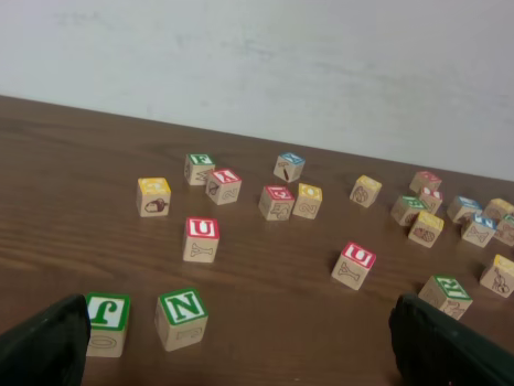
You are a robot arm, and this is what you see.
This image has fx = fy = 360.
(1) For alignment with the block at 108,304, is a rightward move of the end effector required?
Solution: No.
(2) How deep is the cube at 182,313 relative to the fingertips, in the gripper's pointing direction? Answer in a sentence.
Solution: Along where the gripper points, the separation between its tips and the cube at 182,313 is 12 cm.
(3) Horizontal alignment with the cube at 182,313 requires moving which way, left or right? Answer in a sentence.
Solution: From the hand's current position, the cube at 182,313 is to the left.
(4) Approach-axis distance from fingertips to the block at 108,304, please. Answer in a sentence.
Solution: To be level with the block at 108,304, the gripper must still advance 12 cm.
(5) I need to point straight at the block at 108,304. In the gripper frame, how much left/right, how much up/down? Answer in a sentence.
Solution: The sideways and vertical offset from the gripper's axis to the block at 108,304 is 9 cm left and 11 cm down.
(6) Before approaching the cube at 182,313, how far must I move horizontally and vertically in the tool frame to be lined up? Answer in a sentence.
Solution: To center the cube at 182,313 on the tool axis, the gripper moves 4 cm left and 12 cm down.
